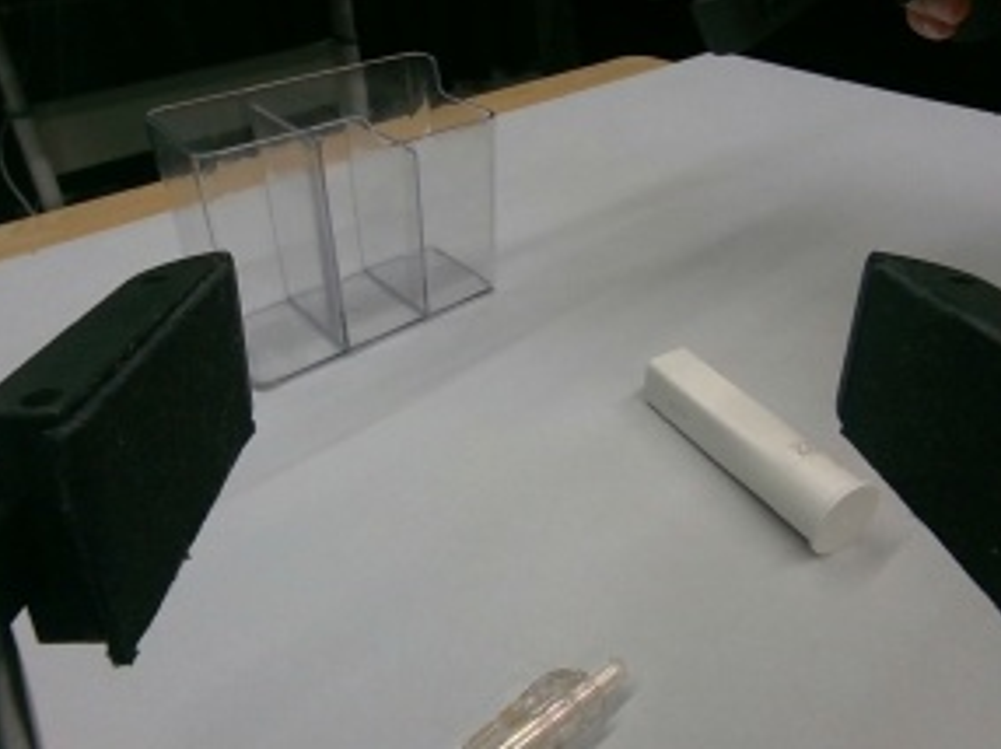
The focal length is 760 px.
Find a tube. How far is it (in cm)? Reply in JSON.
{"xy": [761, 449], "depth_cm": 24.7}
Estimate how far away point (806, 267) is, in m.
0.386
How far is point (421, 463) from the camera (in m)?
0.275
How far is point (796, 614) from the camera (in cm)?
22.0
